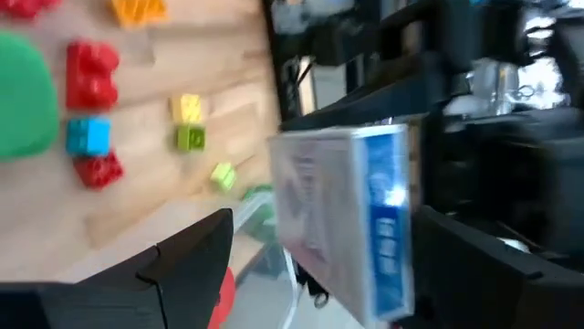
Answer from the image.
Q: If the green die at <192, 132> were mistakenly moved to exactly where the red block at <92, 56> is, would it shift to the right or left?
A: left
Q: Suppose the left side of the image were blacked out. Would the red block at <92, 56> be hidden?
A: yes
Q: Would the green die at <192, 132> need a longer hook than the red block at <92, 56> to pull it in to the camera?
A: yes
